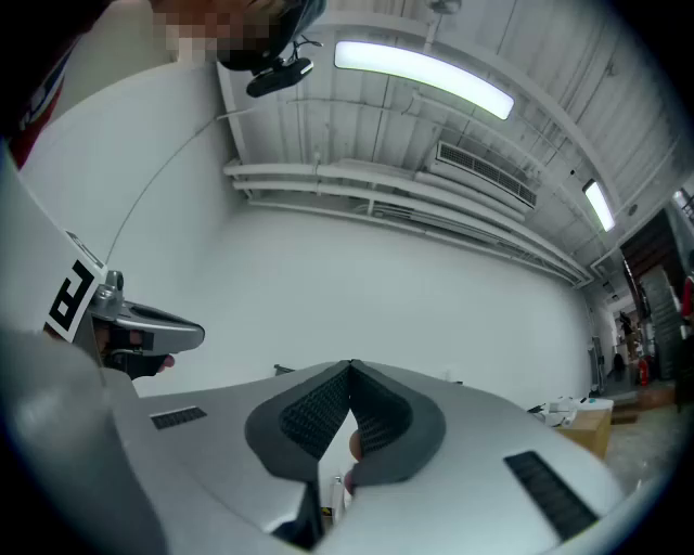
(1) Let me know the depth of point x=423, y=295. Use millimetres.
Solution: 1248 millimetres.
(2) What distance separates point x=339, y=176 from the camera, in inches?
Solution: 52 inches.
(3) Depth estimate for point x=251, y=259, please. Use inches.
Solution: 53 inches.
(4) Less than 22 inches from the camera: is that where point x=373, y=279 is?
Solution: No.
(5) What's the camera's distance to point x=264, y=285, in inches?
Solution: 49 inches.
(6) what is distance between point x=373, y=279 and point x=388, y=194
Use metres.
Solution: 0.82 metres.
